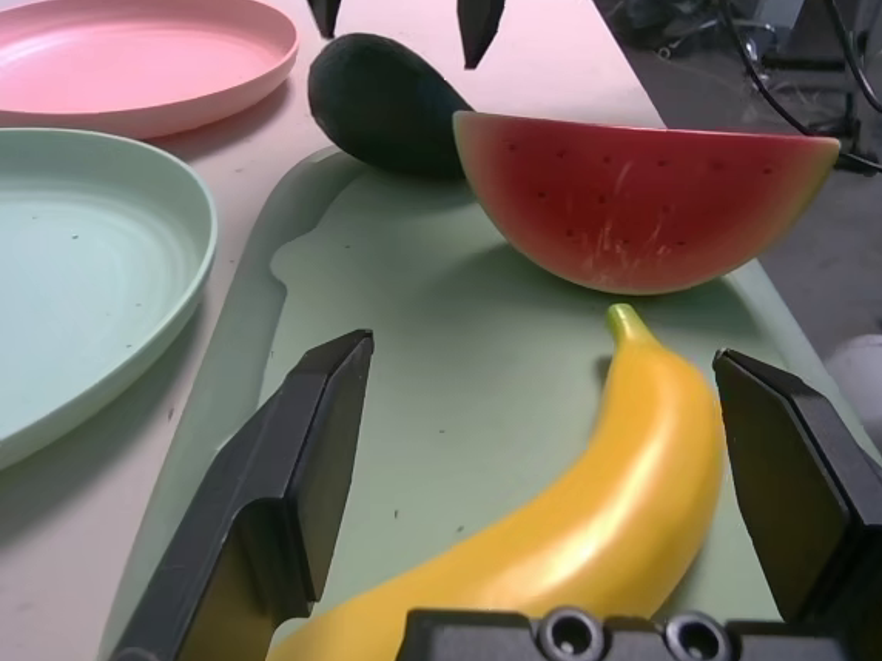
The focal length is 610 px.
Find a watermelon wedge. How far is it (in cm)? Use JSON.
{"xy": [622, 210], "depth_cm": 22.0}
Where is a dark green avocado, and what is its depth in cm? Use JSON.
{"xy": [381, 102], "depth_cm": 27.4}
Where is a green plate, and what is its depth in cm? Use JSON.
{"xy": [108, 219], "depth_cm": 26.0}
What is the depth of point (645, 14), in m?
2.559
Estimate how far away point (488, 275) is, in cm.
25.6
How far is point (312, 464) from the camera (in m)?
0.086
